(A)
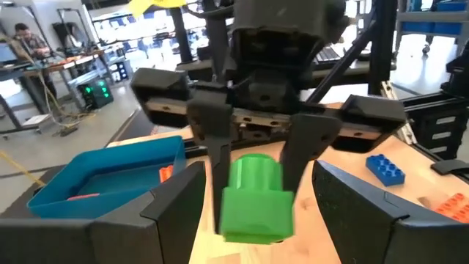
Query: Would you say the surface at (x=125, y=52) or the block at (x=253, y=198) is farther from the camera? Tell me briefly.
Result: The surface at (x=125, y=52), I'd say.
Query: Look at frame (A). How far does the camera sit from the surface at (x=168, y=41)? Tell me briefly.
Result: Looks like 199.2 inches.
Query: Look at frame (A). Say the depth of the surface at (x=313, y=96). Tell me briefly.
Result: Roughly 21.5 inches.
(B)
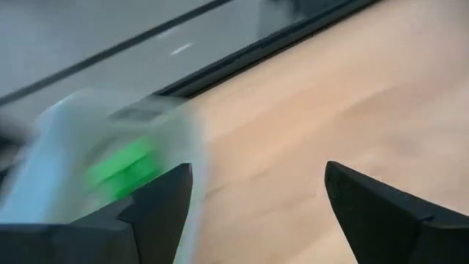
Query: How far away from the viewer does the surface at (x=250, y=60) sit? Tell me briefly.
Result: I'd estimate 11.4 inches.
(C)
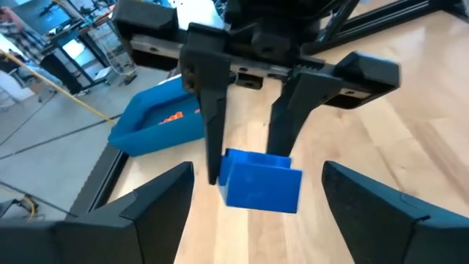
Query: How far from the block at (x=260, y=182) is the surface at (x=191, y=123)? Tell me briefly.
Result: 14.5 inches or so.
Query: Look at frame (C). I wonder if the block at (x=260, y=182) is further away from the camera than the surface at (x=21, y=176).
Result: No
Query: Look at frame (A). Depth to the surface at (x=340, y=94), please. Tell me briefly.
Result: The depth is 30.8 inches.
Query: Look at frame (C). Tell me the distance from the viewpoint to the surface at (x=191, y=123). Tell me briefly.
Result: Estimated at 18.1 inches.
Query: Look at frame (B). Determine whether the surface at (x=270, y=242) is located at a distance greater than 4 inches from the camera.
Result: Yes
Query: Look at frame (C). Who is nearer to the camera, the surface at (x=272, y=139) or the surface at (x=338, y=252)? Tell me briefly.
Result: The surface at (x=272, y=139) is nearer.
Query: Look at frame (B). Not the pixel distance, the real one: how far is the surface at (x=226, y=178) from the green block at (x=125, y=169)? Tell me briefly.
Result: Best guess: 3.9 inches.
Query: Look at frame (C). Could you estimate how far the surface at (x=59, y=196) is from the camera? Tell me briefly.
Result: Roughly 87.6 inches from the viewpoint.
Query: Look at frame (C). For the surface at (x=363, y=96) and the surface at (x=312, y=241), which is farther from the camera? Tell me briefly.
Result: The surface at (x=312, y=241), I'd say.
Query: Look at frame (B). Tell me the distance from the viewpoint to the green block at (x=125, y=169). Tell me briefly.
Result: Depth: 8.8 inches.
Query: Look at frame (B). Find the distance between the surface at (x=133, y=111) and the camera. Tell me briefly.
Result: About 9.3 inches.
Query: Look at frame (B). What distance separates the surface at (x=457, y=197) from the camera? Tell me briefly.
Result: Roughly 9.0 inches.
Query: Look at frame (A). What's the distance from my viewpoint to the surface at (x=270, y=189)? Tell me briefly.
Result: Approximately 4.4 inches.
